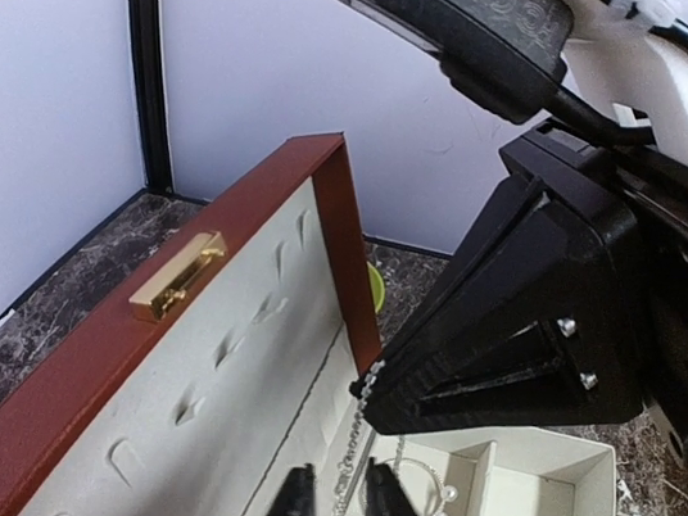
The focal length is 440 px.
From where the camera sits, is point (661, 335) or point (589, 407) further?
point (589, 407)

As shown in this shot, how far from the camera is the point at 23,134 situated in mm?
365

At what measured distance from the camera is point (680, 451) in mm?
77

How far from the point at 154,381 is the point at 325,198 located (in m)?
0.125

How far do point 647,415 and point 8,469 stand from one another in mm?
460

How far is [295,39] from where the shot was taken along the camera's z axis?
476mm

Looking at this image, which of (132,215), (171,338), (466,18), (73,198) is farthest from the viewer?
(132,215)

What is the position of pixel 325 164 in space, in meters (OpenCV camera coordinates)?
(-0.009, -0.043, 0.203)

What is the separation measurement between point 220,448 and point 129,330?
7.7cm

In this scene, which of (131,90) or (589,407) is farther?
(131,90)

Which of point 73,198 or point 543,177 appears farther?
point 73,198

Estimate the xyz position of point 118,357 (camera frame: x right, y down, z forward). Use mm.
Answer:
(-50, 22, 88)

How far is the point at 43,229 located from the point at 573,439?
0.551m

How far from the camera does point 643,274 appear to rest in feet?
0.255

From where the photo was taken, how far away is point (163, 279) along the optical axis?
0.336ft

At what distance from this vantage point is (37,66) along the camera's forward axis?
0.355 meters

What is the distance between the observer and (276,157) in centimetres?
18.3

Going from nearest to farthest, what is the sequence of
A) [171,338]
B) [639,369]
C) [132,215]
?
[639,369] < [171,338] < [132,215]

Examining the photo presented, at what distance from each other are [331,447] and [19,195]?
0.407m

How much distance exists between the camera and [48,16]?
34.2 centimetres

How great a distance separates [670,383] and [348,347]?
20.0 cm

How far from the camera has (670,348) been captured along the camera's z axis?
0.078 m

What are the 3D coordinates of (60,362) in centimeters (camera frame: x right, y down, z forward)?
(-6.6, 2.5, 8.7)
